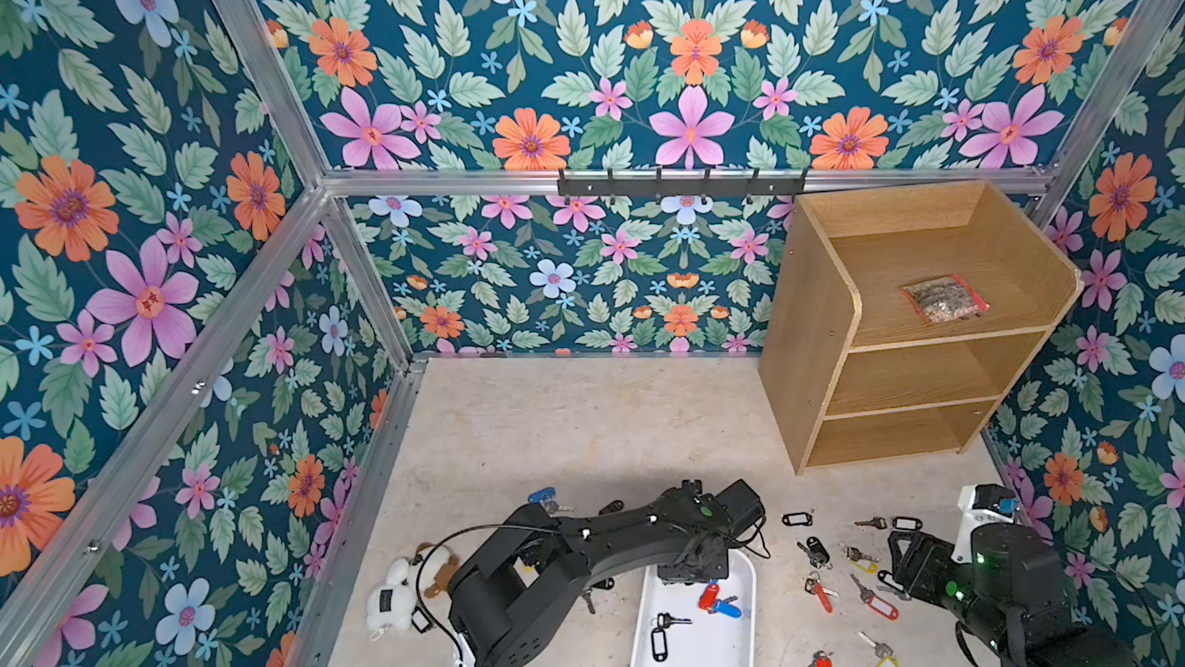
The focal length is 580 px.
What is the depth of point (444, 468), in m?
1.050
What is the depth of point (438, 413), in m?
1.134
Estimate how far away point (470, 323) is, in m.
1.204
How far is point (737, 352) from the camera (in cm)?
126.5
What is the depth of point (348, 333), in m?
1.075
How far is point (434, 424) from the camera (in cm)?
111.7
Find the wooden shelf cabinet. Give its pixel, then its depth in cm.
(848, 365), 82.3 cm
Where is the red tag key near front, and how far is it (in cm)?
(822, 658), 84.3 cm
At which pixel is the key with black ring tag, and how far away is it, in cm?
(818, 556), 93.8 cm
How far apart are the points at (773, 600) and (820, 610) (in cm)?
7.2
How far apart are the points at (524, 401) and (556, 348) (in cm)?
15.4
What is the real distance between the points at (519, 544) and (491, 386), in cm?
72.2
